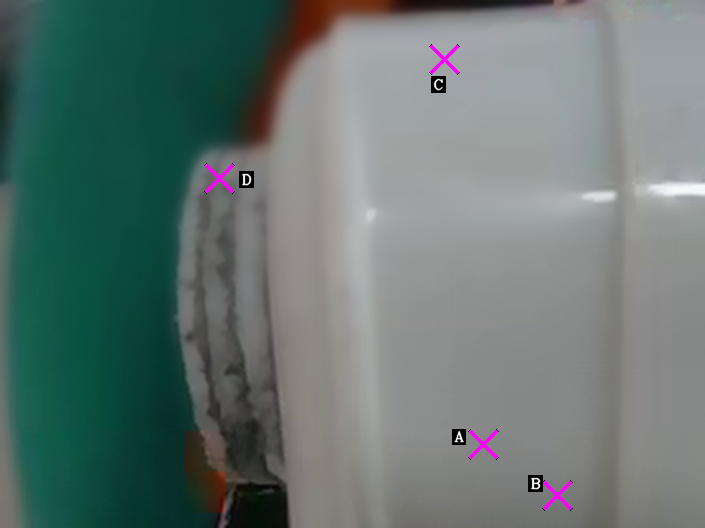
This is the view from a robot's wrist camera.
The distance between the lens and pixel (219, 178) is 7 cm.
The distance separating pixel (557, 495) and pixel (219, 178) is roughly 3 cm.
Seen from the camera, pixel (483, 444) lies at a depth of 5 cm.
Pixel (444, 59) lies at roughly 6 cm from the camera.
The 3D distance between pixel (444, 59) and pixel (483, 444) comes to 2 cm.
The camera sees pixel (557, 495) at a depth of 5 cm.
